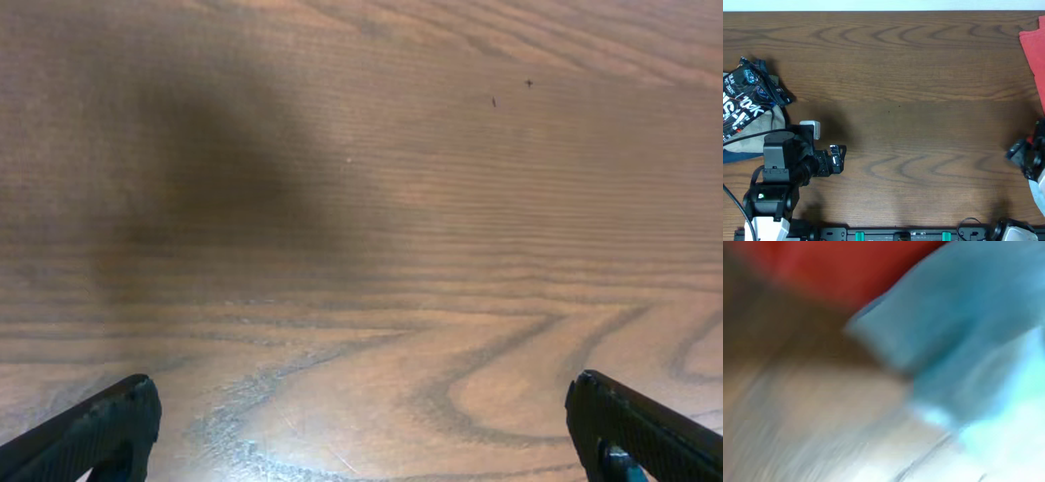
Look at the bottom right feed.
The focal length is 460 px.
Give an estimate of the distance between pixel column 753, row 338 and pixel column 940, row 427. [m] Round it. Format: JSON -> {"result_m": 0.06}
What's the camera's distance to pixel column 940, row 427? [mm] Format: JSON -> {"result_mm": 149}
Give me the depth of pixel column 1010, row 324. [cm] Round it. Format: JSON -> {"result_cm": 11}
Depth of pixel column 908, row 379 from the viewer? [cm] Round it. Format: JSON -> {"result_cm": 15}
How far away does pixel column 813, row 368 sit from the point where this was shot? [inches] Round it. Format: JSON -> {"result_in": 6}
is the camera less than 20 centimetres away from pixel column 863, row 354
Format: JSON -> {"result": true}
